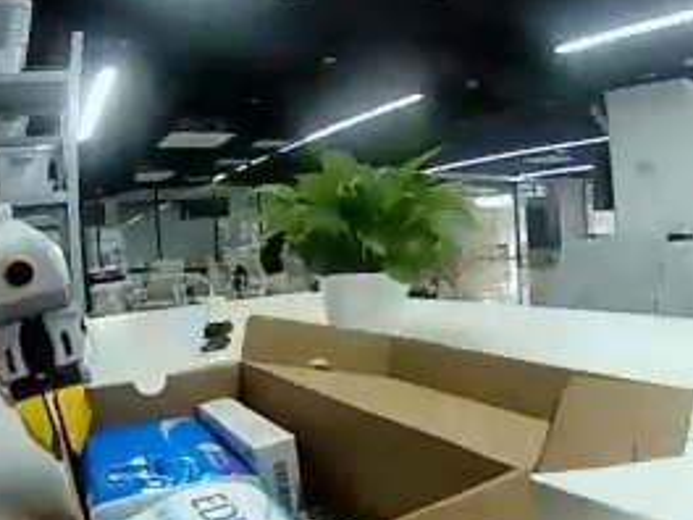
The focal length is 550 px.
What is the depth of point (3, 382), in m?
0.324
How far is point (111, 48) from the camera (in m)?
3.434
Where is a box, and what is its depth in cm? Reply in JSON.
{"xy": [429, 439], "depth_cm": 24.0}
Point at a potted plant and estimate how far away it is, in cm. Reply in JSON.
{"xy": [376, 229], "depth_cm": 86.5}
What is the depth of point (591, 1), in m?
3.263
